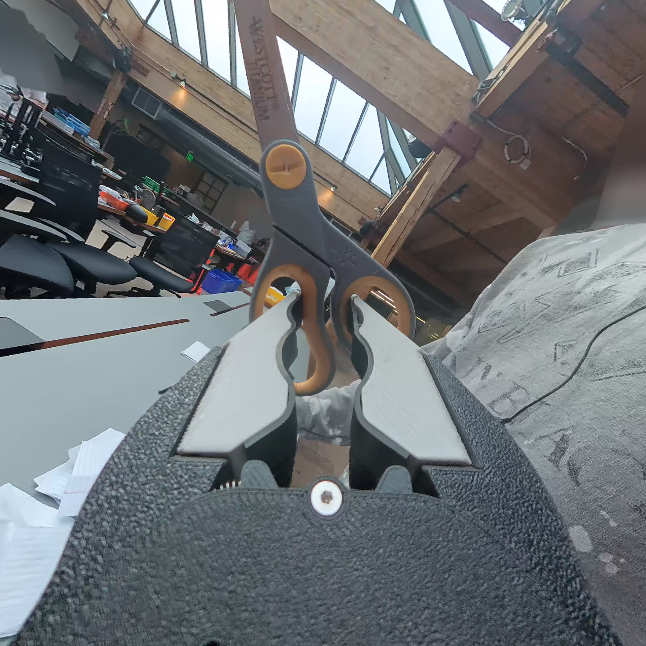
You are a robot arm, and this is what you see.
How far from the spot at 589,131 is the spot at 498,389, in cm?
331.6 centimetres
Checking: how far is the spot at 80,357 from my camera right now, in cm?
59.3 centimetres
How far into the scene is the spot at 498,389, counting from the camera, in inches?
10.4 inches
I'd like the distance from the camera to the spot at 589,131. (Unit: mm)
2264 millimetres
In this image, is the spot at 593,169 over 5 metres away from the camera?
no
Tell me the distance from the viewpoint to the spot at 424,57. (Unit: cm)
238.2 centimetres
